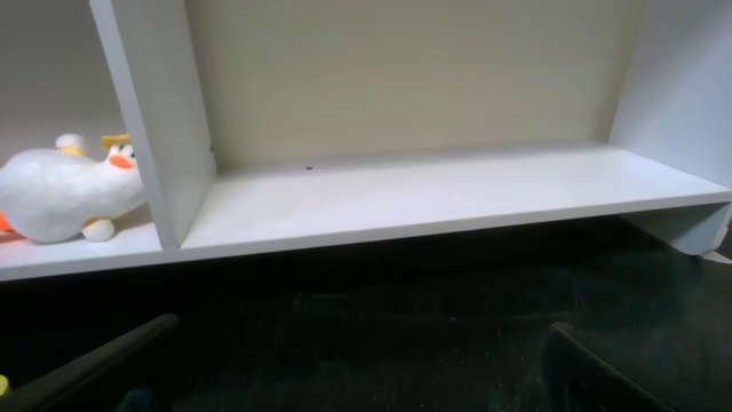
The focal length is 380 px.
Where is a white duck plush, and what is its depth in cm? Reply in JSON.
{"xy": [63, 196], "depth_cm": 28.4}
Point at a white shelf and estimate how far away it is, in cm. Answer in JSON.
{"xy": [435, 196], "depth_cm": 37.4}
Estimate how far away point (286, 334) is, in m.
0.335
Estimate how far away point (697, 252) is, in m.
0.417
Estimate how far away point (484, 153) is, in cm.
48.4
